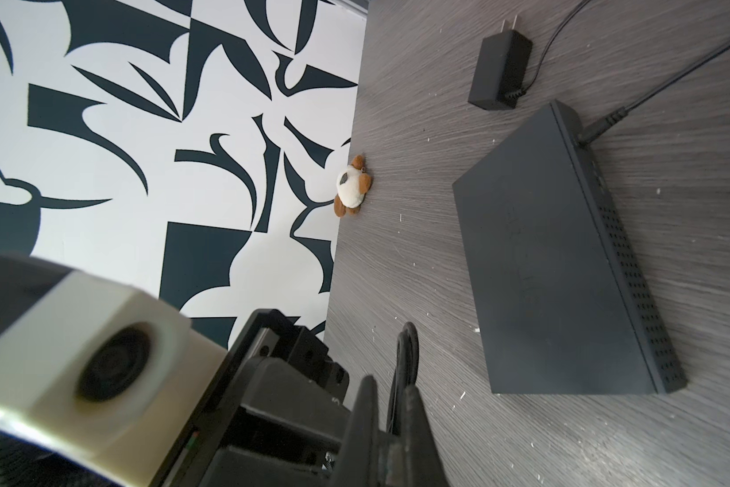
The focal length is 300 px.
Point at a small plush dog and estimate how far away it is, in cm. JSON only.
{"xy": [353, 181], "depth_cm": 48.8}
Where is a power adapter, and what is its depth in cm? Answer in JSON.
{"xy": [506, 48], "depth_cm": 22.8}
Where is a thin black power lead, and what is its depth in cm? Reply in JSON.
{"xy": [604, 124], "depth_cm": 16.9}
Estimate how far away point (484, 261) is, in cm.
22.5
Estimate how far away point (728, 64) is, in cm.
14.0
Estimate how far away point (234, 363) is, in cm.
14.1
